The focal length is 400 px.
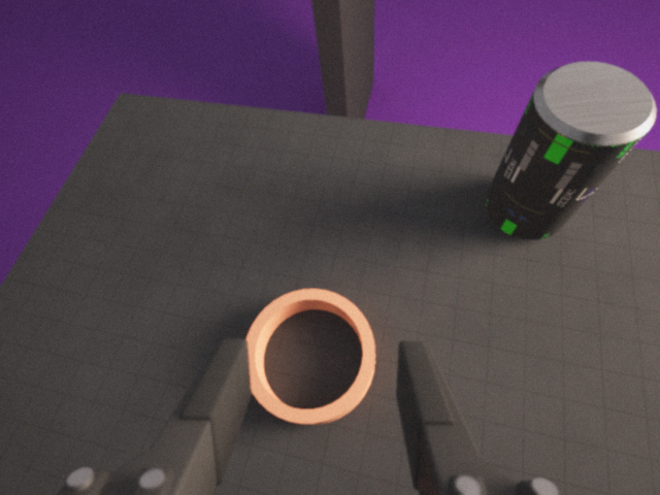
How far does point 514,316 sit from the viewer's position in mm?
299

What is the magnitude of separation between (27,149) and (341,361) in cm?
203.8

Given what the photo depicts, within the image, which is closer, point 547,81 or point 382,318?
point 547,81

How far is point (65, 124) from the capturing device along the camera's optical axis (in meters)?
1.790

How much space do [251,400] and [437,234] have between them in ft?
0.649

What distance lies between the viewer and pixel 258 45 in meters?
1.911

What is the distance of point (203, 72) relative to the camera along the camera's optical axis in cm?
186.1

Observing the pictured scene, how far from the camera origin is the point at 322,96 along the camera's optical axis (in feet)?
5.650

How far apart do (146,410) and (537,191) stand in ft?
1.046

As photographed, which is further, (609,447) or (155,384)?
(155,384)

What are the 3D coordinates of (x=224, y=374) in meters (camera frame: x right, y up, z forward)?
(-0.031, -0.038, 0.117)

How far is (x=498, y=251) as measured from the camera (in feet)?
1.060

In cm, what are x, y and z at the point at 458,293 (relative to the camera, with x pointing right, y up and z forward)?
(10.1, -3.6, 31.1)

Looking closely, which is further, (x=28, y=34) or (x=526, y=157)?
(x=28, y=34)

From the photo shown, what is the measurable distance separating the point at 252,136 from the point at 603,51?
1.934 metres

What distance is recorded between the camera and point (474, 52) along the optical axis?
1.758 m

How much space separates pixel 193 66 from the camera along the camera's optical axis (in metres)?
1.887

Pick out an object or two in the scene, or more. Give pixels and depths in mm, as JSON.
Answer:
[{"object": "can", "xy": [567, 146], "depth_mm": 228}]
